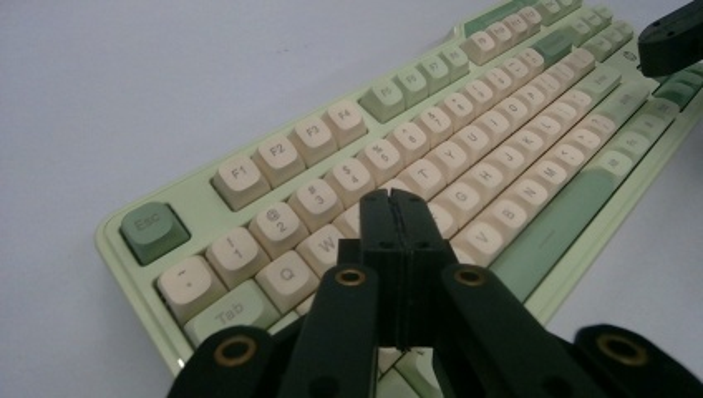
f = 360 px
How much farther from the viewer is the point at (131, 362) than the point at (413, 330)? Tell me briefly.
2.4 in more distance.
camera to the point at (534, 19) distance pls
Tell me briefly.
Depth: 9.7 in.
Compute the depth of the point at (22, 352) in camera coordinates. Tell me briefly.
The point at (22, 352) sits about 5.4 in away.
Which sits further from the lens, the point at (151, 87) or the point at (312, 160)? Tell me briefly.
The point at (151, 87), I'd say.
